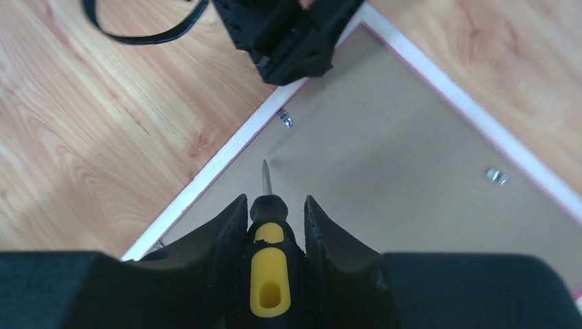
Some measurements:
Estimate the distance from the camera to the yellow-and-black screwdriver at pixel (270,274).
roughly 9.0 cm
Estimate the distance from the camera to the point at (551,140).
roughly 26.9 cm
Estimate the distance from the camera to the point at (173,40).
roughly 29.2 cm
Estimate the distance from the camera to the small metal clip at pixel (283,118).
roughly 28.1 cm
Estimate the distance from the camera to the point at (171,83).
roughly 29.5 cm
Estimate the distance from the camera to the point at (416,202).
roughly 27.3 cm
